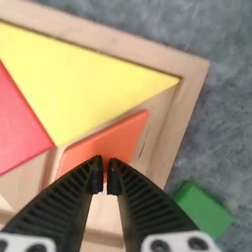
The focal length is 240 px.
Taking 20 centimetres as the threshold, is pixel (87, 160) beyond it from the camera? No.
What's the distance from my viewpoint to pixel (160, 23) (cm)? Approximately 11.6 centimetres.
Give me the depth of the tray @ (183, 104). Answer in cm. That's 11.8 centimetres.
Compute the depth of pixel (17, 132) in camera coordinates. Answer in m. Depth: 0.114 metres.
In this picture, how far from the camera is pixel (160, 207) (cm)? It's about 9.0 centimetres away.
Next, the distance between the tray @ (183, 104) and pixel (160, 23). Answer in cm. 4.1 centimetres
